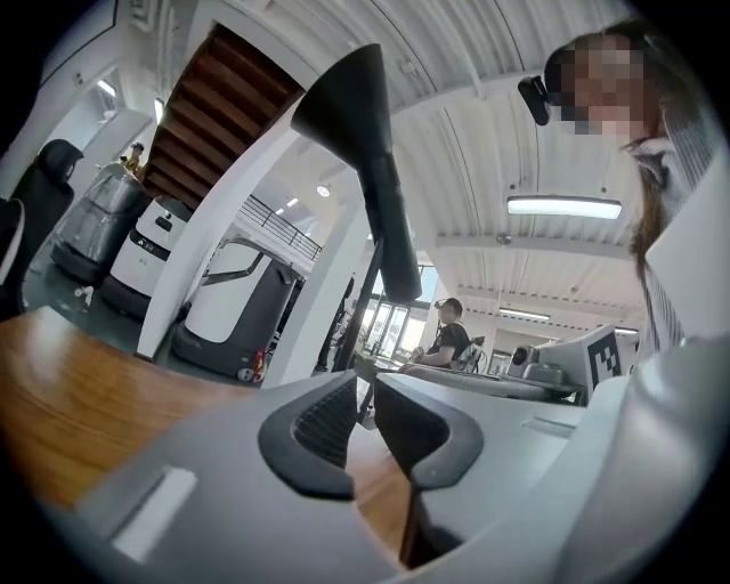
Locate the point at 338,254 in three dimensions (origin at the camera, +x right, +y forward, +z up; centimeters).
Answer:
(-17.5, 115.7, 24.2)

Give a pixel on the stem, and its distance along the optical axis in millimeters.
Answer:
[359, 307], 170 millimeters

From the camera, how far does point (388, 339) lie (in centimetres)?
650.2

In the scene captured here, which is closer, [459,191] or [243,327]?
[243,327]

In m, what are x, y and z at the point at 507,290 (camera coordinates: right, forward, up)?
(3.137, 3.141, -0.002)

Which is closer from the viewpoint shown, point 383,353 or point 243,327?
point 243,327

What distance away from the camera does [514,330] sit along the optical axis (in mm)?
4303

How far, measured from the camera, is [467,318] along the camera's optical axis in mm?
5323

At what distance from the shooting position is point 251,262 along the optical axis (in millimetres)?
1150

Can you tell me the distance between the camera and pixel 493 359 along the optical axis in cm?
456.5

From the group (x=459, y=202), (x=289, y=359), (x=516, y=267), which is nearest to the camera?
(x=289, y=359)

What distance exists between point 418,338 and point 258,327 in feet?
18.654

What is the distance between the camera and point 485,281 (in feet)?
10.547

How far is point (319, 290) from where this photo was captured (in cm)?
108.5

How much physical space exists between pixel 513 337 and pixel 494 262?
3727 mm

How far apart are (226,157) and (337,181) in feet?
17.686

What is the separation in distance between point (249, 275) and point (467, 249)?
8.926ft

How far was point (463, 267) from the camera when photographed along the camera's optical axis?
3.136 metres
